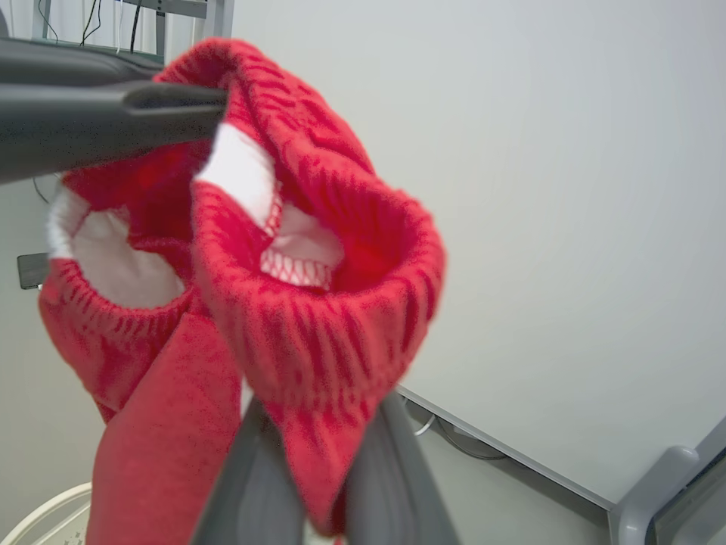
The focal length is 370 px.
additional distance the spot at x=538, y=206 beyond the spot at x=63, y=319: 45.9 centimeters.
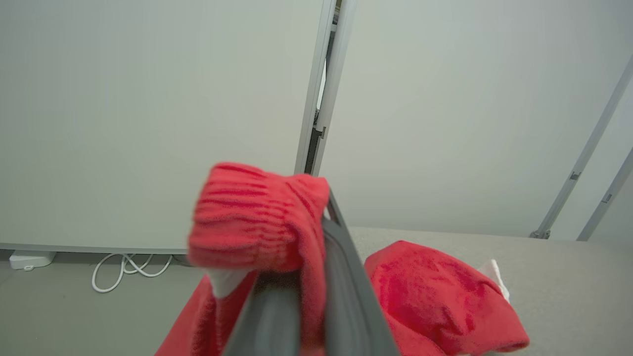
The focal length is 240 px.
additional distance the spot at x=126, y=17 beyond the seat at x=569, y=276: 6.9 centimeters.
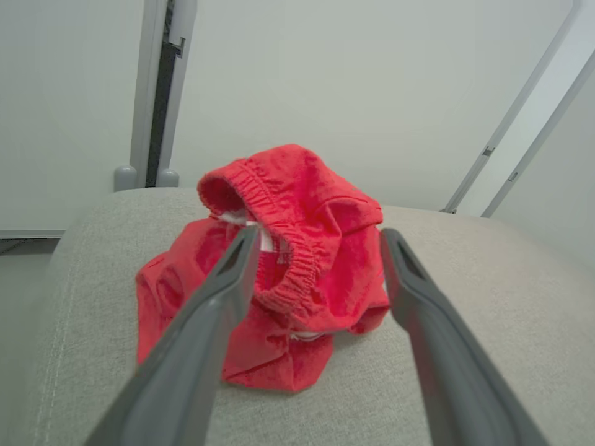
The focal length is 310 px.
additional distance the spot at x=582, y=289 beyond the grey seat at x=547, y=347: 17.8 centimeters.
